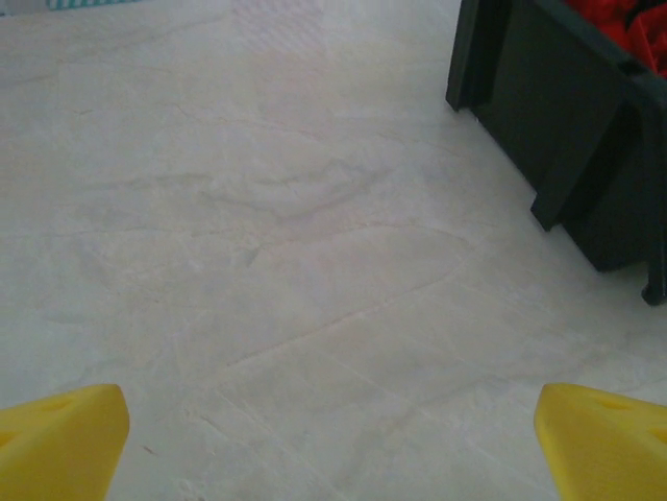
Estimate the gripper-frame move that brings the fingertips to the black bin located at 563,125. 94 millimetres to the right, 46 millimetres up, 100 millimetres forward
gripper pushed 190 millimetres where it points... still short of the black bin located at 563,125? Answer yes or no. no
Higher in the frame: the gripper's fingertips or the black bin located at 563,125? the black bin located at 563,125
